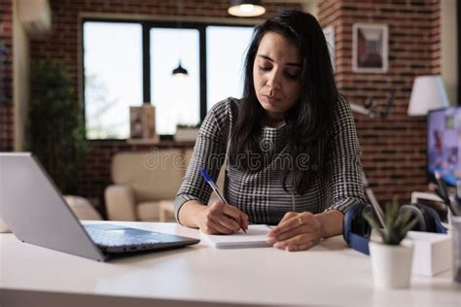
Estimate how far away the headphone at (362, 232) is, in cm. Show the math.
Opposite edges: (343, 228), (446, 230)
Physical span parallel to the image plane ≈ 20.2 cm
Span in the image = sqrt((446 - 343)^2 + (230 - 228)^2) = 103 px
Focal length ≈ 510 px
Depth = focal length * physical span / span in the image = 510 * 20.2 / 103 = 100.0 cm
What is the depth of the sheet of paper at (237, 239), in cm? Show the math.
Opposite edges: (200, 233), (270, 230)
Physical span parallel to the image plane ≈ 14.8 cm
Span in the image = sqrt((270 - 200)^2 + (233 - 230)^2) = 70 px
Depth = focal length * physical span / span in the image = 510 * 14.8 / 70 = 107.8 cm
